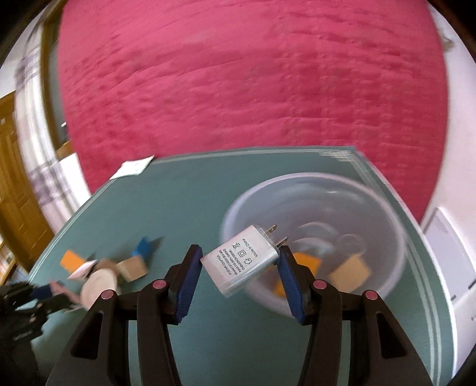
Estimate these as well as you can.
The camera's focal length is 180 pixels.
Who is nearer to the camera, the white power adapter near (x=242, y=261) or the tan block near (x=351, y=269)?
the white power adapter
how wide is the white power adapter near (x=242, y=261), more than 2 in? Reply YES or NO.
NO
